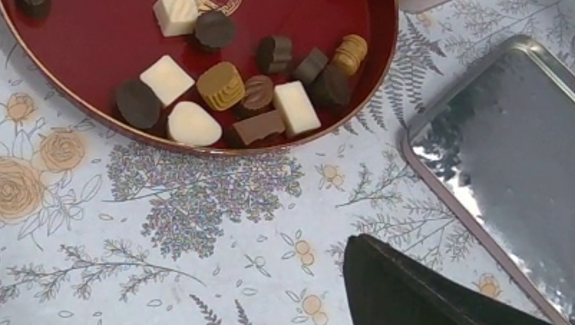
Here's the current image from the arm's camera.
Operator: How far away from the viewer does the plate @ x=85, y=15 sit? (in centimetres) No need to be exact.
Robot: 41
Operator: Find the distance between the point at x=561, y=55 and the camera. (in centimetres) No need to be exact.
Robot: 58
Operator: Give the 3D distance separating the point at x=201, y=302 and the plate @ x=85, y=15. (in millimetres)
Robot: 209
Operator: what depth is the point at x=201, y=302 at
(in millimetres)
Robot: 363
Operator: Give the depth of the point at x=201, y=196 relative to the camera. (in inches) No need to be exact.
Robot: 15
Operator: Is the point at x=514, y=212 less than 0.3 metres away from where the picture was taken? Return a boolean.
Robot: False
